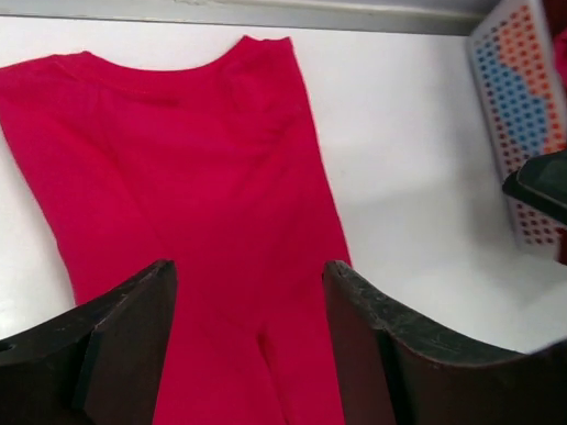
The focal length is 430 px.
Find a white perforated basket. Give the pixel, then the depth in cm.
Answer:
(510,96), 47.8 cm

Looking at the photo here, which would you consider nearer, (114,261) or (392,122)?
(114,261)

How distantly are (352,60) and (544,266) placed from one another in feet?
1.133

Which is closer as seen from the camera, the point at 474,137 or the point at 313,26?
the point at 313,26

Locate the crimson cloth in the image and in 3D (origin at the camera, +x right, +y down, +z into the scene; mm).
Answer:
(164,140), at (-90, -54, 321)

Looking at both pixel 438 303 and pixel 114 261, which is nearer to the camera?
pixel 114 261

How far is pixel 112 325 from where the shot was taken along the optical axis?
0.290 feet

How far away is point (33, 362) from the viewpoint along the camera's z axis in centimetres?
6.2

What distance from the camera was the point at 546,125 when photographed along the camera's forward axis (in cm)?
44.0

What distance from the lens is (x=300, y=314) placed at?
35.1cm

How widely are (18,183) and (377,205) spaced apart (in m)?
0.304

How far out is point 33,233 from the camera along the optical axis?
276 mm

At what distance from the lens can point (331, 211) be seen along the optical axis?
0.389m

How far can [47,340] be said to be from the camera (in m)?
0.078

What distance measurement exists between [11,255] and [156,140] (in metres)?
0.125

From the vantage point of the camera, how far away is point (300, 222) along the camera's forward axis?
367 mm

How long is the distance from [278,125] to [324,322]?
17.3 centimetres

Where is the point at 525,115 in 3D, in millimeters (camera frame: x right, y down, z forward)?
(255, -102, 463)

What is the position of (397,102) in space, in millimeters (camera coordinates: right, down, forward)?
(119, -115, 459)
